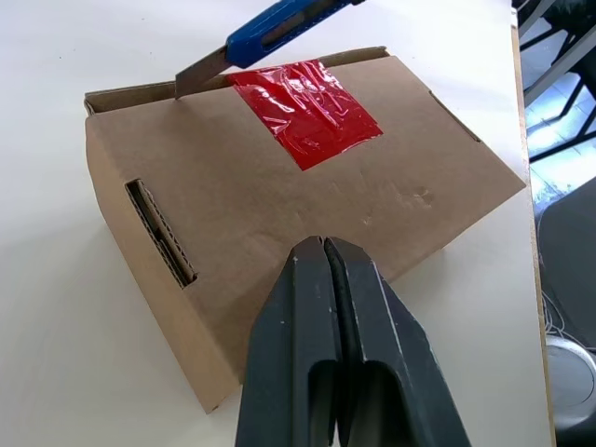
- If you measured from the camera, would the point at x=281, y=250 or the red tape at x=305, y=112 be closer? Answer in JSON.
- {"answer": "point at x=281, y=250"}
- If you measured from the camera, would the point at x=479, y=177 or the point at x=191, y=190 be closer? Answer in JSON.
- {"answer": "point at x=191, y=190"}
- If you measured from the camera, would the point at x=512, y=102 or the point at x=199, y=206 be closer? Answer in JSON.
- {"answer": "point at x=199, y=206"}
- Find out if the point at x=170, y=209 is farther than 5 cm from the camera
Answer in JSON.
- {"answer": true}
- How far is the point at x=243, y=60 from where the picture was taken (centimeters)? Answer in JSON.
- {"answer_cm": 11.3}
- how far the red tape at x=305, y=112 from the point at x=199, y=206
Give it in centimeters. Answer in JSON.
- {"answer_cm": 6.0}
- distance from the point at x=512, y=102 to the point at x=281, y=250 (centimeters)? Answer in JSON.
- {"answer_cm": 27.1}
